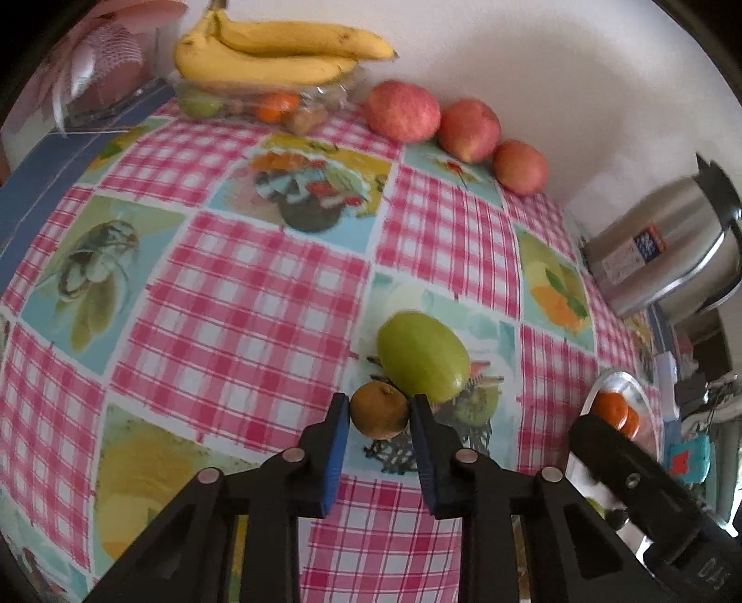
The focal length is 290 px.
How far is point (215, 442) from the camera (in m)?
0.111
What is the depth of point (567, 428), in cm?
18.3
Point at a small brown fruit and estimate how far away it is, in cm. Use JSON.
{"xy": [380, 413], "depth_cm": 11.7}
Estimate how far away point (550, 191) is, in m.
0.332
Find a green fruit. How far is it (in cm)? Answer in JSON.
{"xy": [423, 356], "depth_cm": 12.8}
